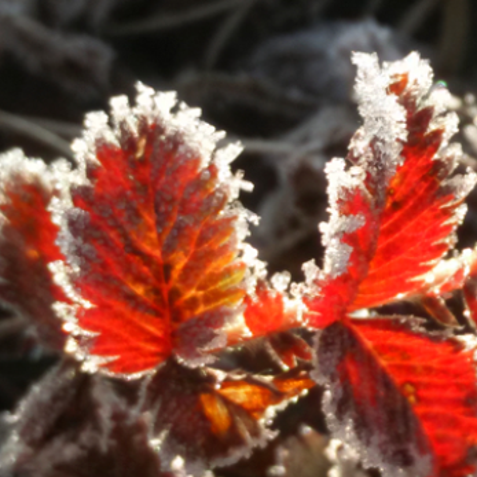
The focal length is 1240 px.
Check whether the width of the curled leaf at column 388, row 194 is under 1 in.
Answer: Yes
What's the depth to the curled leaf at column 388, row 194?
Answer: 9.8 cm
